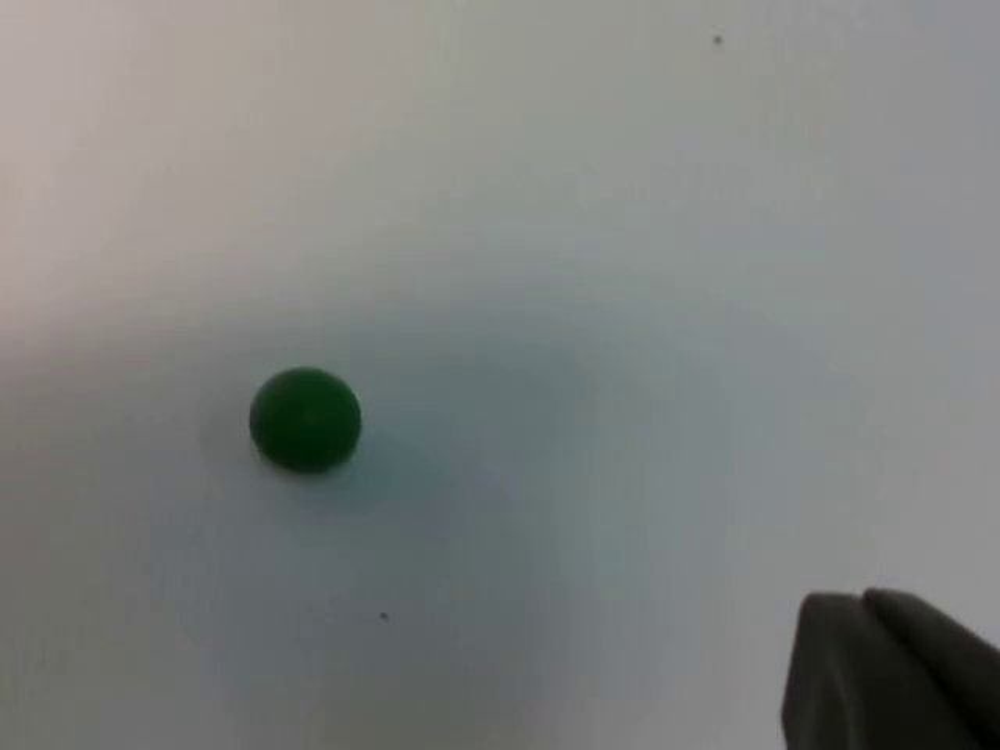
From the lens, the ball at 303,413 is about 37.4 centimeters away.
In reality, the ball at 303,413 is 4.4 centimeters wide.
